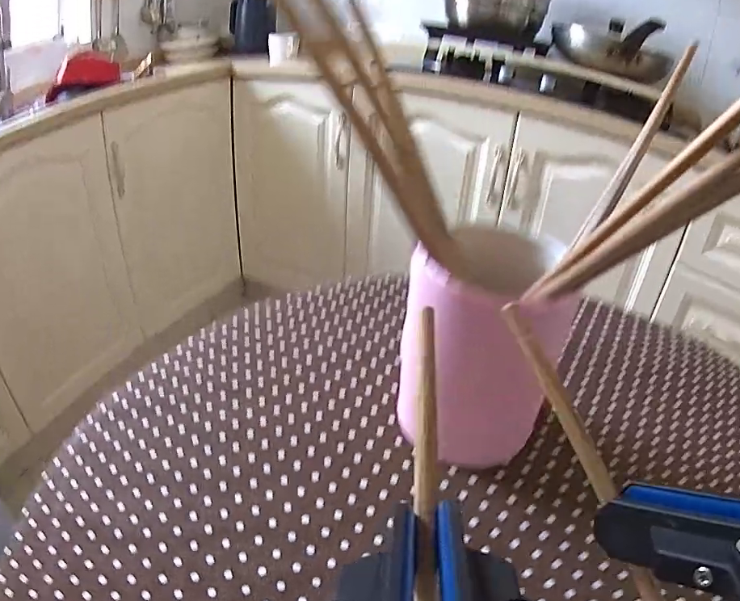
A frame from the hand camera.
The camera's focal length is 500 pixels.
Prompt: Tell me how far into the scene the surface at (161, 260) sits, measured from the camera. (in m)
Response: 1.330 m.

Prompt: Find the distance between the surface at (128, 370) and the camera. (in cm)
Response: 130.8 cm.

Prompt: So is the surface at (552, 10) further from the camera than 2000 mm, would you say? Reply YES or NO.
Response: NO.

